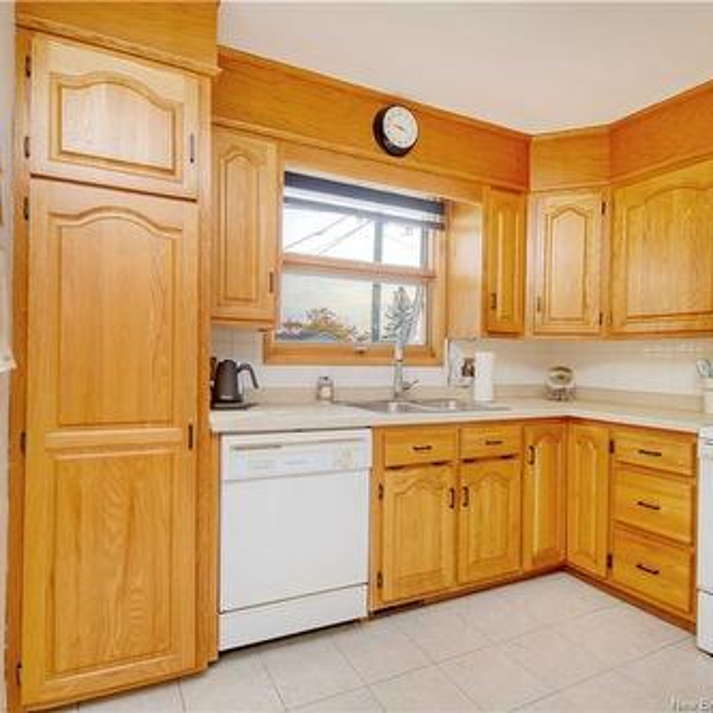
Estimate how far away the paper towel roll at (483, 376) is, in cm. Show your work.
Edge pixels: (484, 351), (482, 402)
True size ≈ 30.1 cm
Size in pixels = √((484 - 482)² + (402 - 351)²) = 51 px
Focal length ≈ 480 px
Distance = focal length · true size / size in pixels = 480 · 30.1 / 51 = 283.3 cm
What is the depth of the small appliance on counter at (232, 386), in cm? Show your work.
Edge pixels: (232, 359), (232, 408)
True size ≈ 22.2 cm
Size in pixels = 408 - 359 = 49 px
Distance = focal length · true size / size in pixels = 480 · 22.2 / 49 = 217.5 cm
